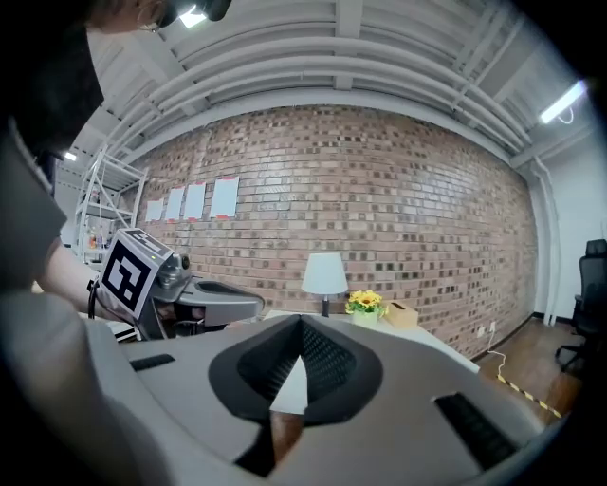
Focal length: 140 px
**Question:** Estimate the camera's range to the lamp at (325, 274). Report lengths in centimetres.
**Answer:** Approximately 57.2cm.

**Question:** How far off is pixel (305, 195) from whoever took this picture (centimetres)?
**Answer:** Somewhere near 86.2cm.

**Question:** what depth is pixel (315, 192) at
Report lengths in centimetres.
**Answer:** 85.8cm.

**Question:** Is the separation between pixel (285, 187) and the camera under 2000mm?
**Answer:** Yes

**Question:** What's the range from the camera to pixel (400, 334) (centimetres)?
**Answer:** Somewhere near 48.5cm.

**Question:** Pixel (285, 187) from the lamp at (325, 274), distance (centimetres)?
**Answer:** It's about 60.7cm.

